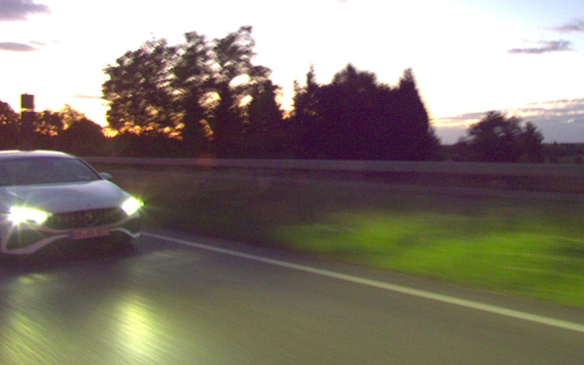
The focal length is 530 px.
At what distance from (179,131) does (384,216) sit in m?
37.5

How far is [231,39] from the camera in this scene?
124 feet

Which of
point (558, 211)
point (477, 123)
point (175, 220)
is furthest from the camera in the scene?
point (477, 123)

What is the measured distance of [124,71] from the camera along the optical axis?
140 ft

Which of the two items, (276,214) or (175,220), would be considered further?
(175,220)

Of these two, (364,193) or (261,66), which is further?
(261,66)

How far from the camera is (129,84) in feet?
145

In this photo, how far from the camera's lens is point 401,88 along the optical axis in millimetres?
33970

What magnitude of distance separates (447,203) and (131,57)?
4012 cm

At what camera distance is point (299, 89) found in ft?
145

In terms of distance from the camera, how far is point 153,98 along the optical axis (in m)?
42.3

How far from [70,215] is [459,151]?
5058 centimetres

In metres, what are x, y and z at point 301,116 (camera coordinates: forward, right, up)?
(41.56, 0.80, 5.00)

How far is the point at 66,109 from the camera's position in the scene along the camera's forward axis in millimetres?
60215

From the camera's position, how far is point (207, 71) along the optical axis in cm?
3678

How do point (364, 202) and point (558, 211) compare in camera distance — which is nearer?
point (558, 211)

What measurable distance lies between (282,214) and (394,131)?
2547cm

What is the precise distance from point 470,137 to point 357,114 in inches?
1259

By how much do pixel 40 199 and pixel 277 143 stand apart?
24.2 meters

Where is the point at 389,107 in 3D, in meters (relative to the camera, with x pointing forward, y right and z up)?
(34.84, 6.55, 4.84)

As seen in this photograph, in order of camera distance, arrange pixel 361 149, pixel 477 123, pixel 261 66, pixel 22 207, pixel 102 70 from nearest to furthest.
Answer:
pixel 22 207 → pixel 361 149 → pixel 261 66 → pixel 102 70 → pixel 477 123

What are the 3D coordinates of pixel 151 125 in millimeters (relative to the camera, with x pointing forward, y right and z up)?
(45519, -11390, 4568)

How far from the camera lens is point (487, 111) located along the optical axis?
60230mm
